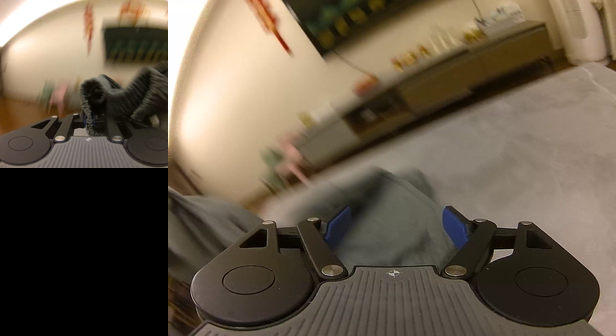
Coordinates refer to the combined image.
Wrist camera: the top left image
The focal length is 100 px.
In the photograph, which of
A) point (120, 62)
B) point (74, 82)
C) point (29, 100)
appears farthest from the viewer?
point (29, 100)

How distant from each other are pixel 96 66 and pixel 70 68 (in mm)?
580

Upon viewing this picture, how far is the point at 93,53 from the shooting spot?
1811 mm

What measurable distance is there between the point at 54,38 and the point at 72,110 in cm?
170.7

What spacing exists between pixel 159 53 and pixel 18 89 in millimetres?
4186

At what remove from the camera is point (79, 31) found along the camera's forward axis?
6.038ft

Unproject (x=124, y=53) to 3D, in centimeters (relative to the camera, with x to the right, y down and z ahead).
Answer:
(69.2, -53.8, 149.1)

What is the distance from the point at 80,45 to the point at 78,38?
16.6 cm

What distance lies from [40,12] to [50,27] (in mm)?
621

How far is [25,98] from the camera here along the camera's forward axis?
2848mm

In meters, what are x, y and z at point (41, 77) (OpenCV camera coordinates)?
(-1.127, -0.165, 2.383)

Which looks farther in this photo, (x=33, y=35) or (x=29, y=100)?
(x=29, y=100)

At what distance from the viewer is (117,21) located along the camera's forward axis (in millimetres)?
1502

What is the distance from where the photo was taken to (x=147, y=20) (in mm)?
1258

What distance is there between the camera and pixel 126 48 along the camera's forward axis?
1.463 meters

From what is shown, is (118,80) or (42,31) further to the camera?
(42,31)

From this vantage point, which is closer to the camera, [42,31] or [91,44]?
[91,44]

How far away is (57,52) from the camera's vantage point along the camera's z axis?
2097 millimetres

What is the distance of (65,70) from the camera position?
2.089m

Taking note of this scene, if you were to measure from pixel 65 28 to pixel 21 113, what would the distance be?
7.385 ft

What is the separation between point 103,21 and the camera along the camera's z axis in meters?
1.621

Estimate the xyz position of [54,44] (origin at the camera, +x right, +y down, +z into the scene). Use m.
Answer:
(-0.706, -0.946, 2.095)

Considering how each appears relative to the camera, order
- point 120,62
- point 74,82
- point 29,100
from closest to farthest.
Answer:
point 120,62
point 74,82
point 29,100
